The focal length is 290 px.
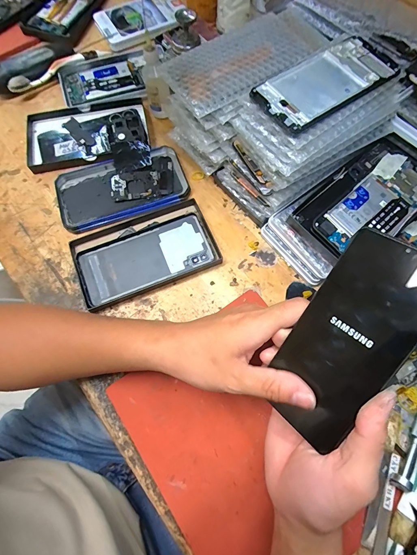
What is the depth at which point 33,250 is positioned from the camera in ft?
1.241

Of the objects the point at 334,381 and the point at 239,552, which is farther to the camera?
the point at 239,552

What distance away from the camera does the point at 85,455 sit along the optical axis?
0.410 meters

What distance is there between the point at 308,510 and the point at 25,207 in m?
0.451

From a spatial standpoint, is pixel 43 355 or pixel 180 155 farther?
pixel 180 155

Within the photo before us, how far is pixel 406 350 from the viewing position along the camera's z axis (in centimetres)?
19.4

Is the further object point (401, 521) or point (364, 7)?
point (364, 7)

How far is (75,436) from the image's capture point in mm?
406

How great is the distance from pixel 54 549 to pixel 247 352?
0.273 m

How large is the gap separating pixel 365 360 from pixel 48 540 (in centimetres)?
34.4

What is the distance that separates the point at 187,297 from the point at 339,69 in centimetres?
30.0

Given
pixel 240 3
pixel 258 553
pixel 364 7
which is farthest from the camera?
pixel 240 3

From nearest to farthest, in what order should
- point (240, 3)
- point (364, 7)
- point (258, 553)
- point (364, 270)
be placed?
point (364, 270)
point (258, 553)
point (364, 7)
point (240, 3)

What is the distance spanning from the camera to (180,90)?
312mm

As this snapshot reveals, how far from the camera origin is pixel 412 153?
0.368 m

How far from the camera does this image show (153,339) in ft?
0.856

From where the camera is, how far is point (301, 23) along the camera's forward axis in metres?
0.357

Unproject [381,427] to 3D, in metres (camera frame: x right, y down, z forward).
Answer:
(0.112, 0.097, 0.189)

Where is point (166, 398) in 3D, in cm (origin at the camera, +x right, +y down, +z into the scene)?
(-4.5, 13.0, 31.4)

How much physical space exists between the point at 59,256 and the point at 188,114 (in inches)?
9.47

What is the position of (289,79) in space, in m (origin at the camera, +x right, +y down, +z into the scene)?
(0.083, -0.205, 0.303)

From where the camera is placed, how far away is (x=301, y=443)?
235 mm

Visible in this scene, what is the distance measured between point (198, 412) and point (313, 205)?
271 mm
